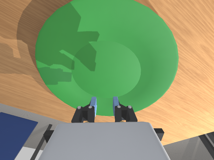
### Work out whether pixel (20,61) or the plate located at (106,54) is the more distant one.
pixel (20,61)

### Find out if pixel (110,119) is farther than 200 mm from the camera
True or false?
true

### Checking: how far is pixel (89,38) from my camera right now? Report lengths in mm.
143 mm

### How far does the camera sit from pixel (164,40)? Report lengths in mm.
125 mm

